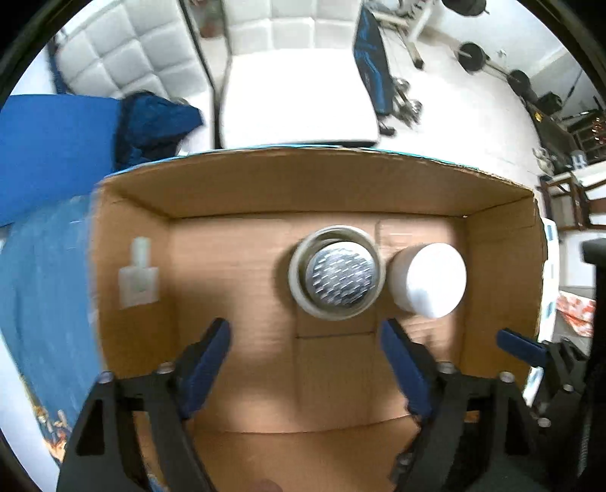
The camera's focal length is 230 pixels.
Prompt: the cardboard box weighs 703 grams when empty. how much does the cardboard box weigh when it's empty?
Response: it weighs 703 grams when empty.

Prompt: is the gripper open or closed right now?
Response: the gripper is open, with its fingers spread apart.

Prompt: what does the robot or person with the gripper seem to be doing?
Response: it looks like the gripper is reaching into a cardboard box, maybe to pick up or place one of the items inside.

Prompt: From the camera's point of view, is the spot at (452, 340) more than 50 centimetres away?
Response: no

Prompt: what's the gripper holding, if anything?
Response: nothing between the fingers

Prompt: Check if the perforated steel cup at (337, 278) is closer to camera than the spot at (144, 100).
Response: yes

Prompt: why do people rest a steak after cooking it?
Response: resting helps the meat hold on to its juices when you cut it.

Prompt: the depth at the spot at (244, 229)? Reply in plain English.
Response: From the lens, the spot at (244, 229) is about 20.3 centimetres away.

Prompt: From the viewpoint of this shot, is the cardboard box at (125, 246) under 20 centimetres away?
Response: yes

